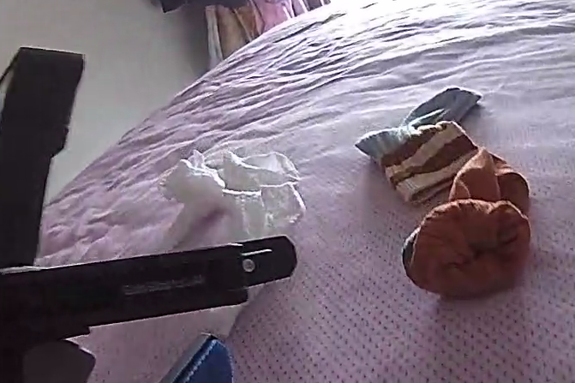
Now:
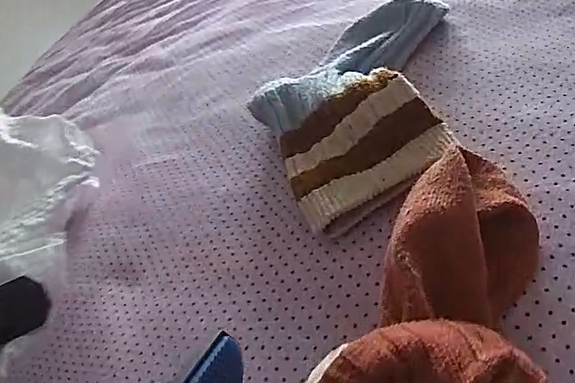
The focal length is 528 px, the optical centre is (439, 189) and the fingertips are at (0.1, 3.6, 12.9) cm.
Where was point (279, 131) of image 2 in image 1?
[380, 155]
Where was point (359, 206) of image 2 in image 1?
[431, 186]
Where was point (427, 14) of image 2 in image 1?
[467, 99]
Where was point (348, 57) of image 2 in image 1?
[418, 121]
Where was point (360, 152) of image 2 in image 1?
[431, 163]
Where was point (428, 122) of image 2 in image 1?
[469, 147]
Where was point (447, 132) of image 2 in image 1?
[480, 148]
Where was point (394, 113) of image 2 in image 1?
[451, 142]
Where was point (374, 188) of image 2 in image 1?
[439, 179]
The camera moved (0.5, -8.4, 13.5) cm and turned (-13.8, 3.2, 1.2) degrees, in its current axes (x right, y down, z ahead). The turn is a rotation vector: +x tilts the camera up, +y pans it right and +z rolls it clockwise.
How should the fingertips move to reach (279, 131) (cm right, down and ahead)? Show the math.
In image 1: (380, 155)
Lens distortion: small
Corrected for the turn = (380, 155) rotated by (13.8, -3.2, -1.2) degrees = (344, 23)
Disparity in y = 23 − 131 = -108 px
Pixels from centre = 23 − 189 = -166 px
Depth = (focal length × move down − pixels from centre × move ahead) / disparity = (528 × (-8.4) − (-166) × 13.5) / (-108) = (-4435.2 − (-2241)) / (-108) = -2194.2 / (-108) = 20.3 cm
Right of the camera ≈ -6.4 cm
Down from the camera ≈ -2.3 cm
Offset = (right, down, depth) − fingertips = (-6.4, -2.3, 20.3) − (0.1, 3.6, 12.9) = (-6.5, -5.9, 7.4) cm
If I closed now, would that point be between the fingertips? no
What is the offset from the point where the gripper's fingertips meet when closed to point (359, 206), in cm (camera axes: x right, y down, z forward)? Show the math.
In image 1: (431, 186)
Lens distortion: small
Corrected for the turn = (431, 186) rotated by (13.8, -3.2, -1.2) degrees = (399, 56)
Disparity in y = 56 − 206 = -150 px
Pixels from centre = 56 − 189 = -133 px
Depth = (focal length × move down − pixels from centre × move ahead) / disparity = (528 × (-8.4) − (-133) × 13.5) / (-150) = (-4435.2 − (-1795.5)) / (-150) = -2639.7 / (-150) = 17.6 cm
Right of the camera = (x − centre x) × depth / focal length = (359 − 439) × 17.6 / 528 = -2.7 cm
Down from the camera = (y − centre y) × depth / focal length = (206 − 189) × 17.6 / 528 = 0.6 cm
Offset = (right, down, depth) − fingertips = (-2.7, 0.6, 17.6) − (0.1, 3.6, 12.9) = (-2.8, -3.0, 4.7) cm
If I closed now, would that point be between the fingertips? no
